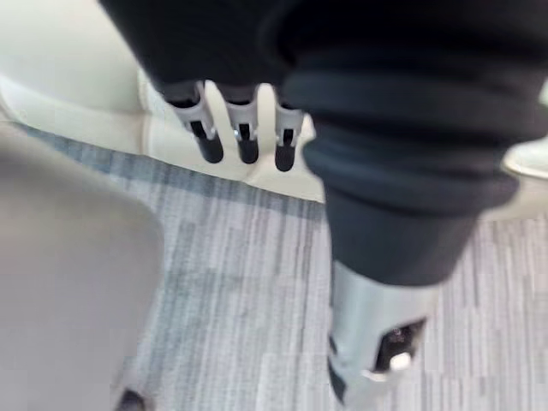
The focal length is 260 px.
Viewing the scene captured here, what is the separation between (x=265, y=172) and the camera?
51.8 cm

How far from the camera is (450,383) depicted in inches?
33.82

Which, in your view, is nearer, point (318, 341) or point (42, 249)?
point (42, 249)

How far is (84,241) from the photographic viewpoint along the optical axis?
0.416 ft

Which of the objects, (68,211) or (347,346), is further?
(68,211)

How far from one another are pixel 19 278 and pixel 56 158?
0.06 m

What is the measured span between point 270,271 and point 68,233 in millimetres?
600

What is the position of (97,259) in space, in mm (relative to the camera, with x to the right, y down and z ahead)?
(-93, 24, 132)

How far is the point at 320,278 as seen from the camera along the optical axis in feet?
2.48

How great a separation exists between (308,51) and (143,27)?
0.04m

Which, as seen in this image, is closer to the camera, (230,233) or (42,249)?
(42,249)

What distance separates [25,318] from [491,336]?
131.8cm

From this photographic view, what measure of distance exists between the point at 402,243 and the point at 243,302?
652 millimetres

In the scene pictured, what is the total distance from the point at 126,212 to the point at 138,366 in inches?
20.74

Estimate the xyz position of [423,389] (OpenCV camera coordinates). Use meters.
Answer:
(0.451, 0.555, 0.813)

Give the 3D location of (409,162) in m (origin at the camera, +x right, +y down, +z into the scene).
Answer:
(0.022, -0.009, 0.045)

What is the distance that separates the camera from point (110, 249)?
0.461 ft

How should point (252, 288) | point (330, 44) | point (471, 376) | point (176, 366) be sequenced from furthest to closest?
point (471, 376) > point (252, 288) > point (176, 366) > point (330, 44)

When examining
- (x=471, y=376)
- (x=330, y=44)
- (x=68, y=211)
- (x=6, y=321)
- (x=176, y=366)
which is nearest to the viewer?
(x=330, y=44)

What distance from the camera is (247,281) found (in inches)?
26.18

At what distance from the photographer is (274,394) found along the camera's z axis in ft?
2.10

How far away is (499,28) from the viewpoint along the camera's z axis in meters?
0.03

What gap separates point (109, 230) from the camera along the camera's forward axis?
14.1cm
